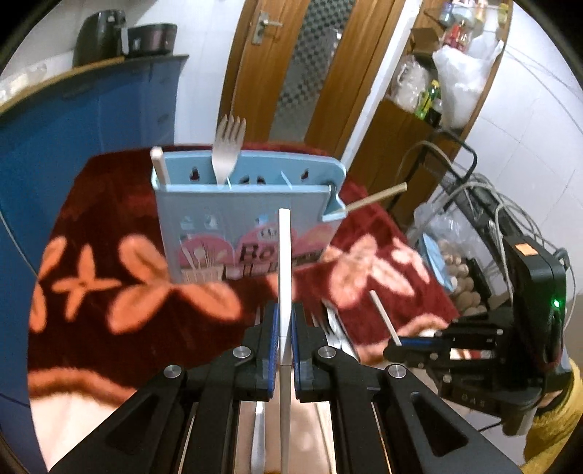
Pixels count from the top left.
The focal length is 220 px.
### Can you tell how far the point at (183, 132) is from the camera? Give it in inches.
49.3 inches

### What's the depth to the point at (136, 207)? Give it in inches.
10.1 inches

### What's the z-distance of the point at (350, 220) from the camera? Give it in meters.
0.361 meters

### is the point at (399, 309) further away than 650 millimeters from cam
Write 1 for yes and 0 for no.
0

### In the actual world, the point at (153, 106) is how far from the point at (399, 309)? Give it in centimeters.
127.4 centimeters

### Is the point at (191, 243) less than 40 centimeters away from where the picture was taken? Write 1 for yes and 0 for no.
1

